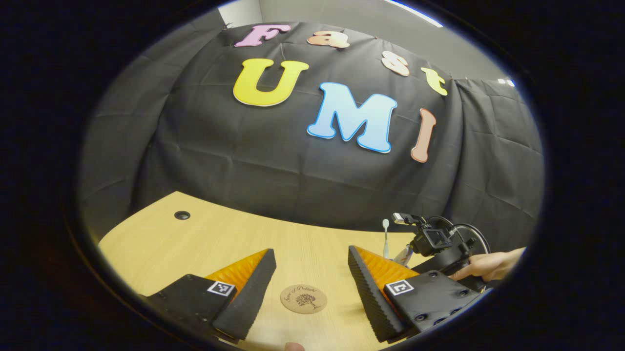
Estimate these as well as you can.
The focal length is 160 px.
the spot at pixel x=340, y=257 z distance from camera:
0.419 meters.
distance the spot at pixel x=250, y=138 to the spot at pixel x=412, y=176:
0.864 meters.
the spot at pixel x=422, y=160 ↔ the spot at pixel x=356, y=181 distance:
0.441 meters.
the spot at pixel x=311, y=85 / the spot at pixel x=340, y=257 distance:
0.835 meters.
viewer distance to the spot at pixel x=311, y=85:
0.643 meters.
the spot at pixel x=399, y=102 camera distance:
0.677 meters.
